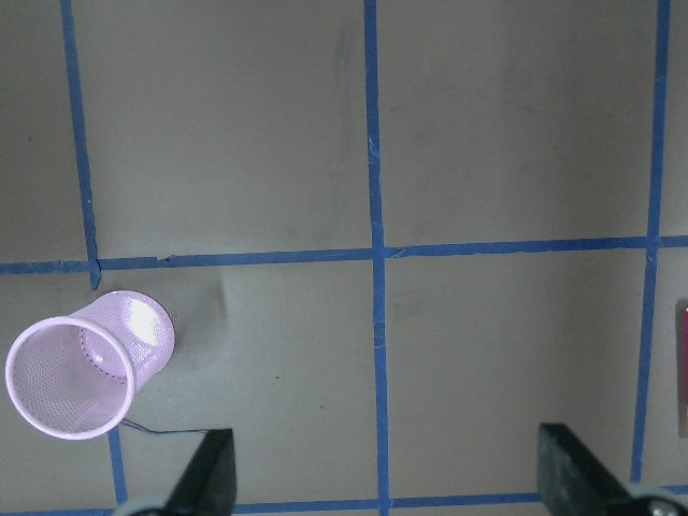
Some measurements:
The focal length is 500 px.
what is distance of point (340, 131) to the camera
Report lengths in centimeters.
41.1 centimeters.
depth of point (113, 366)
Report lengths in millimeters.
428 millimeters or so.
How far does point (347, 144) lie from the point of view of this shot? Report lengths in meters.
0.413 meters or so.
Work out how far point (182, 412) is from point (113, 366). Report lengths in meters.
That's roughly 0.073 meters.
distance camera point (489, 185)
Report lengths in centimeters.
The camera is 42.0 centimeters from point (489, 185).
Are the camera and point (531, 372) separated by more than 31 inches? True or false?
false
